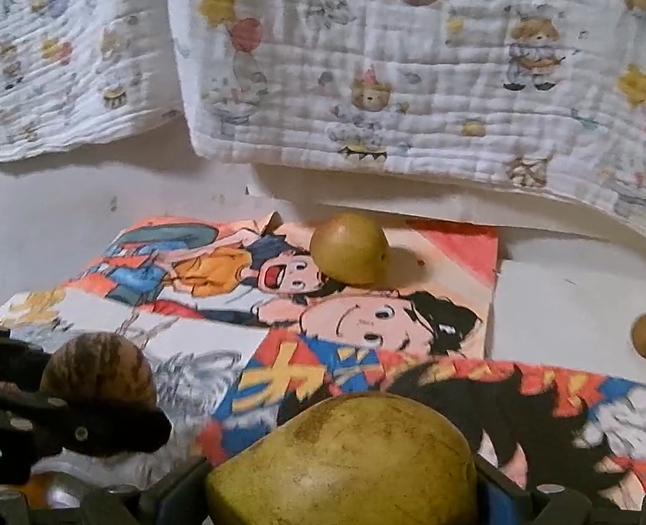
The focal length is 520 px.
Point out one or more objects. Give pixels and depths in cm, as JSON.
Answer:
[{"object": "striped fruit", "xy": [99, 371], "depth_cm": 17.5}, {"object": "round brown-yellow fruit", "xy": [349, 247], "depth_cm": 38.0}, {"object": "yellow-green pear-shaped fruit", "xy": [341, 489], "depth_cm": 9.9}]

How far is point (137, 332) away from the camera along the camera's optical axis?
0.36 meters

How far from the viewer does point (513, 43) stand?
1.063 ft

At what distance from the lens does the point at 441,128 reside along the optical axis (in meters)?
0.37

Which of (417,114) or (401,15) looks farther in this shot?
(417,114)

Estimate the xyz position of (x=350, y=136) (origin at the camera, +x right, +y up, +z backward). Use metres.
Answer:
(0.020, 0.096, -0.389)

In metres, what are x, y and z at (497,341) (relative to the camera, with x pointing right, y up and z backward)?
(0.113, -0.049, -0.320)

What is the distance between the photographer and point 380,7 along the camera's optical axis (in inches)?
13.61

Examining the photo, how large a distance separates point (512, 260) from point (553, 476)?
0.758 feet

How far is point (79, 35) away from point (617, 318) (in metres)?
0.55

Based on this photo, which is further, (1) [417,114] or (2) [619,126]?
(1) [417,114]

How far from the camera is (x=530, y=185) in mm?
359

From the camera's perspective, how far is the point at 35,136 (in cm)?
54.4

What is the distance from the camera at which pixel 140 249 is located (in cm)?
47.6

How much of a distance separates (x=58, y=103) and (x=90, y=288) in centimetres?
23.9

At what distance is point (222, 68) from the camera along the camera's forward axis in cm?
36.7

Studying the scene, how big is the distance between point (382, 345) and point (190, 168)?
28.6 centimetres
